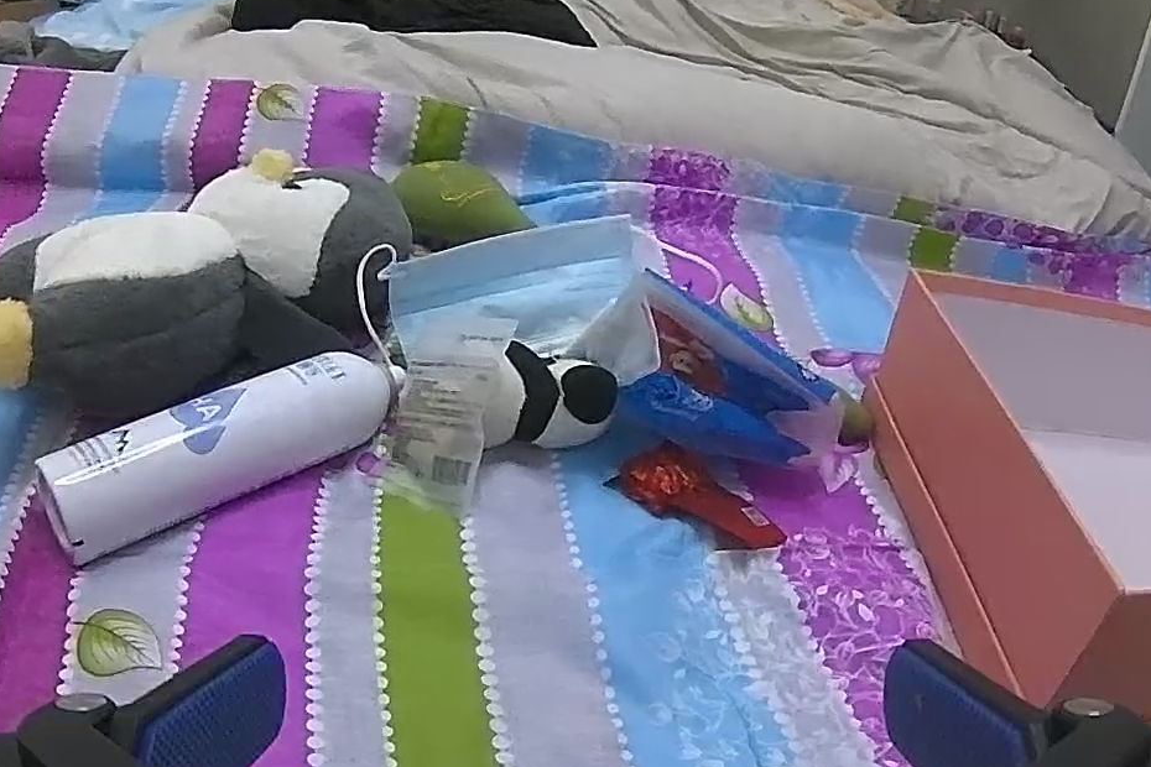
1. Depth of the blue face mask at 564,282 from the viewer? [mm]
~632mm.
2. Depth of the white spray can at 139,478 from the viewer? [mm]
~433mm.
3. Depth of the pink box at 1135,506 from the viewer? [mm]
~595mm.
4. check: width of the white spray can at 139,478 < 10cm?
Yes.
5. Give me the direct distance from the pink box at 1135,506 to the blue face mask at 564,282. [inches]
~17.7in.
